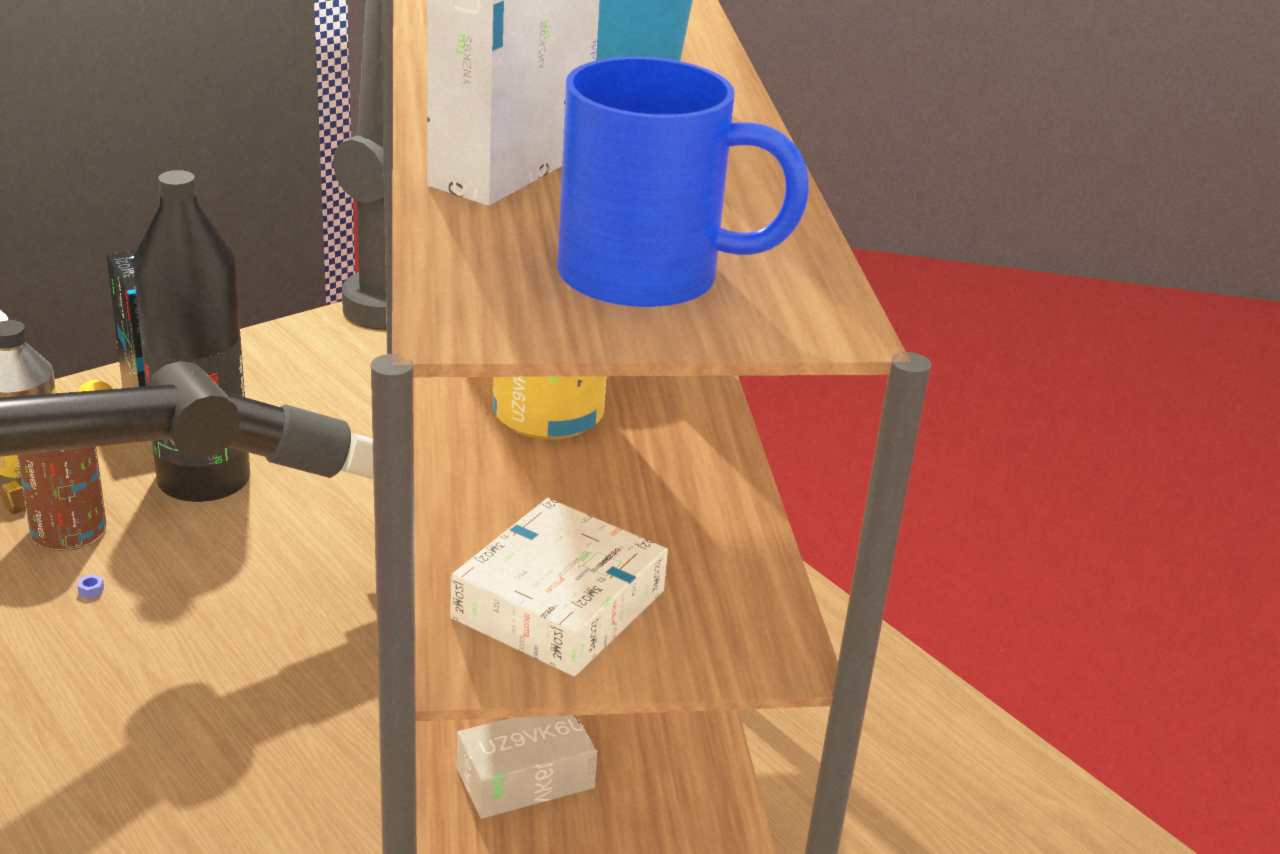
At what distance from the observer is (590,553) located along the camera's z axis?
2.657 ft

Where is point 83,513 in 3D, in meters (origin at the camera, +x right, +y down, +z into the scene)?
(-0.493, 0.077, 1.423)

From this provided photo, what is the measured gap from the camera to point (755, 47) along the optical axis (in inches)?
149.24

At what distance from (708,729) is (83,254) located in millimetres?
1231

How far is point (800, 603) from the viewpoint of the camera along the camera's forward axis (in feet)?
2.734

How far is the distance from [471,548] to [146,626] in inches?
24.03

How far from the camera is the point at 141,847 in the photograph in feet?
3.785

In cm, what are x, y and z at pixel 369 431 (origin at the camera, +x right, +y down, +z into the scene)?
(-27.6, 0.5, 163.7)

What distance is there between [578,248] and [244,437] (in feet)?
2.165

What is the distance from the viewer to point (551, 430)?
3.080 ft

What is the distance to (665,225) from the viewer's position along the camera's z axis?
0.682 m

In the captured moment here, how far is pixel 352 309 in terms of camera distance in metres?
1.812

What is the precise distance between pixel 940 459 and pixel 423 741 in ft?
7.693

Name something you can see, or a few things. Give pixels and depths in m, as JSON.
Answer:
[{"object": "mug", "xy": [657, 181], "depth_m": 0.670}]

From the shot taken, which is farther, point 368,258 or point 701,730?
point 368,258

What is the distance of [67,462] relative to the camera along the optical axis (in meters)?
1.388

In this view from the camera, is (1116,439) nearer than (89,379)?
No
